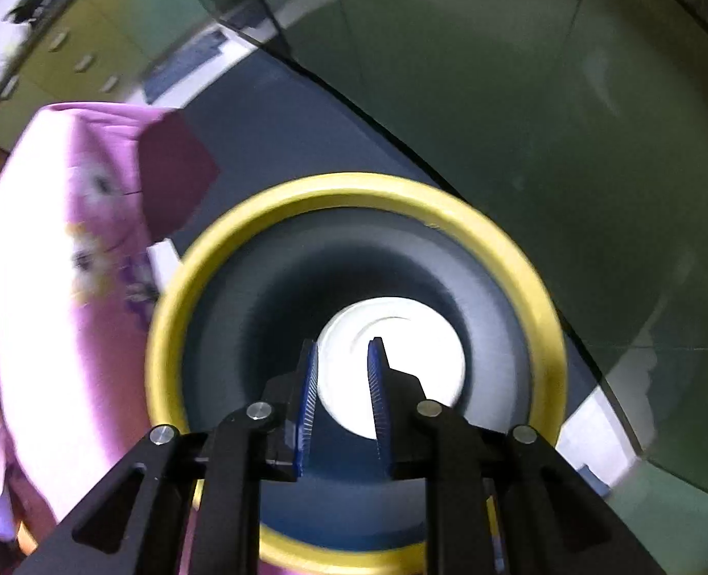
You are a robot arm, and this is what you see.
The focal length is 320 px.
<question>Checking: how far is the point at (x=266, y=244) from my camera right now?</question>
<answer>0.17 meters or so.</answer>
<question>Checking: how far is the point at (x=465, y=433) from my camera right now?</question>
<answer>Roughly 0.07 meters.</answer>
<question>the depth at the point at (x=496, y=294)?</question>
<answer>Somewhere near 0.15 meters.</answer>
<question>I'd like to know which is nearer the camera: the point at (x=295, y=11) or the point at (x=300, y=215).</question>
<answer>It looks like the point at (x=300, y=215) is nearer.</answer>
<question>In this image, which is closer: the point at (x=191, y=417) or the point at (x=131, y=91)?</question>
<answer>Going with the point at (x=191, y=417).</answer>
